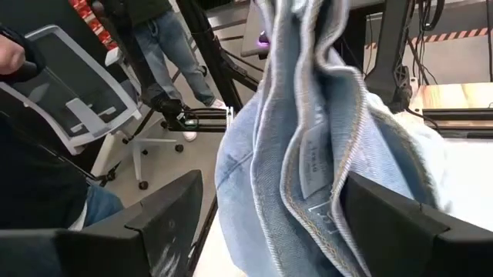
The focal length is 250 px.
The gripper's vertical error to the cloth at (309, 247), expressed in its own frame, is 3.0 centimeters down.
Taken left-right from the claw, the cloth at (309, 247) is located 1.7 centimeters right.
In this image, the depth of the cloth at (309, 247) is roughly 11.3 centimeters.
